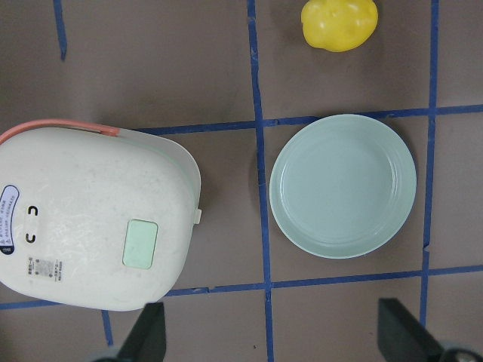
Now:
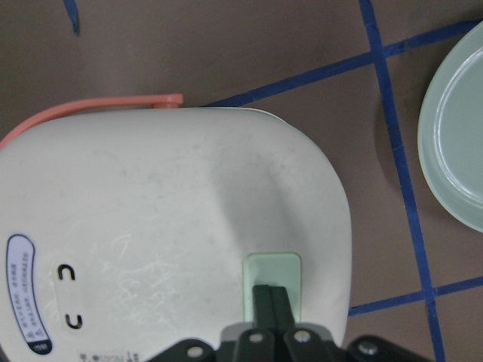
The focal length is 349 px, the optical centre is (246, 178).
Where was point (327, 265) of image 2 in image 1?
[170, 232]
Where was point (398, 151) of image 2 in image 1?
[261, 187]
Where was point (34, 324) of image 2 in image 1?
[6, 236]
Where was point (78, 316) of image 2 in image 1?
[33, 235]
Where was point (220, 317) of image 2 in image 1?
[111, 249]
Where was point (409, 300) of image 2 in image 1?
[254, 288]
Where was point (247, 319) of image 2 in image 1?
[124, 252]
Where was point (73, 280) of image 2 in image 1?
[36, 215]
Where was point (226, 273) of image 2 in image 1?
[118, 226]
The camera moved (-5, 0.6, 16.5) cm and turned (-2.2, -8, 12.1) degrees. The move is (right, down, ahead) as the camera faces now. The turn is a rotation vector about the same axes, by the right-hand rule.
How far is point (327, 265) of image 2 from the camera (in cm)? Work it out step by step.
In image 1: (170, 232)
Lens distortion: small
With the camera's turn undone = (170, 232) rotated by (2.2, 8, -12.1) degrees = (231, 227)
Parallax in x = 231 − 327 = -96 px
Pixels from centre = 231 − 246 = -15 px
Depth = (focal length × move right − pixels from centre × move ahead) ÷ parallax = (349 × (-5) − (-15) × 16.5) ÷ (-96) = (-1745 − (-247.5)) ÷ (-96) = -1497.5 ÷ (-96) = 15.6 cm
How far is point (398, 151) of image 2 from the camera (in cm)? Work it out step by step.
In image 1: (261, 187)
Lens distortion: small
With the camera's turn undone = (261, 187) rotated by (2.2, 8, -12.1) degrees = (310, 165)
Parallax in x = 310 − 398 = -88 px
Pixels from centre = 310 − 246 = 64 px
Depth = (focal length × move right − pixels from centre × move ahead) ÷ parallax = (349 × (-5) − 64 × 16.5) ÷ (-88) = (-1745 − 1056) ÷ (-88) = -2801 ÷ (-88) = 31.8 cm
